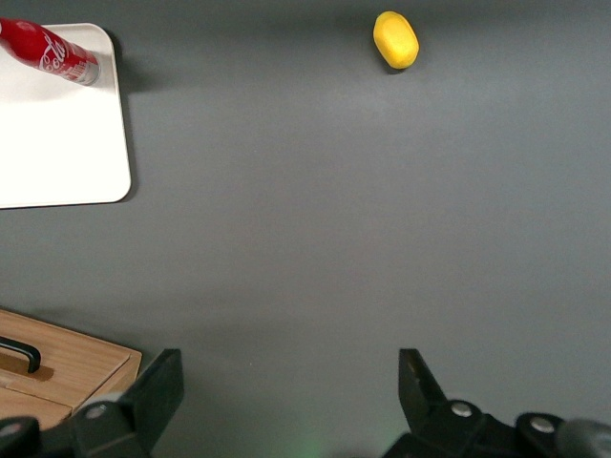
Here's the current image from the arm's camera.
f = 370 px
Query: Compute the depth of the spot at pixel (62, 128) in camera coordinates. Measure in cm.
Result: ~57.8 cm
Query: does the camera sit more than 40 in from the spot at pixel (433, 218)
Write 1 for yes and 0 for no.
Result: 0
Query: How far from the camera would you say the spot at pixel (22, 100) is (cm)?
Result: ~57.0 cm
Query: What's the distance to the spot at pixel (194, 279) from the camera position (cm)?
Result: ~62.5 cm
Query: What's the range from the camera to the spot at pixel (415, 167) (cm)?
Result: ~60.3 cm
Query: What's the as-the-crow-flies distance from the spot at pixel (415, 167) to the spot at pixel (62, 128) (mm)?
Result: ~570 mm
